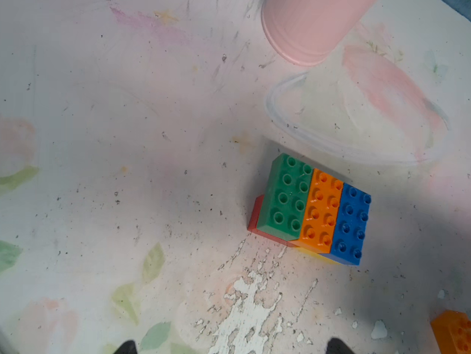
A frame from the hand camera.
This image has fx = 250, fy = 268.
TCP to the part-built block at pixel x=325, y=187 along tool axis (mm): 144
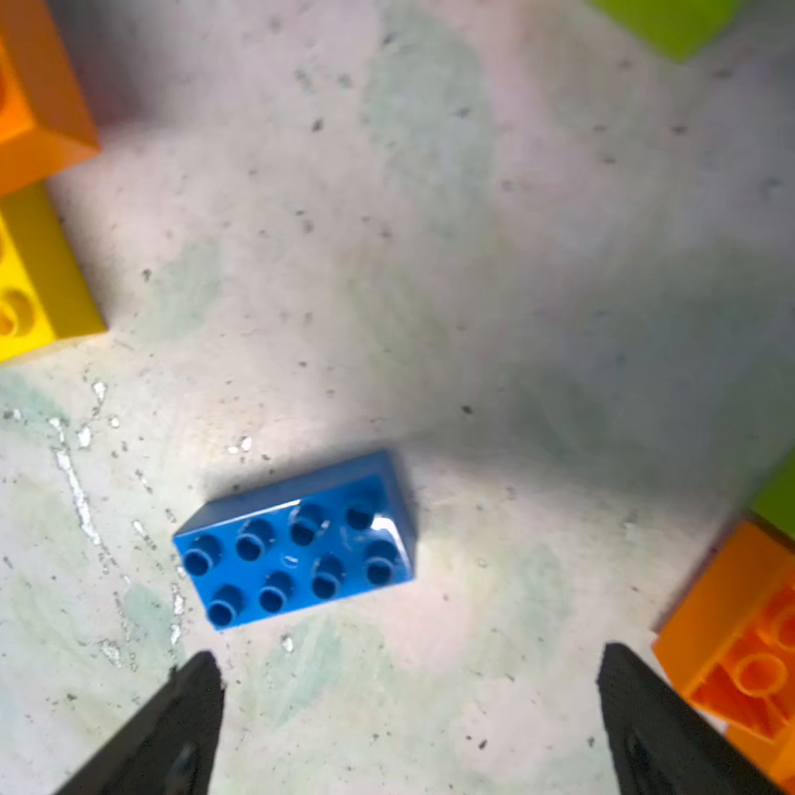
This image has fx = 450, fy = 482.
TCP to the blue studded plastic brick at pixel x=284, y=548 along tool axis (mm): 32
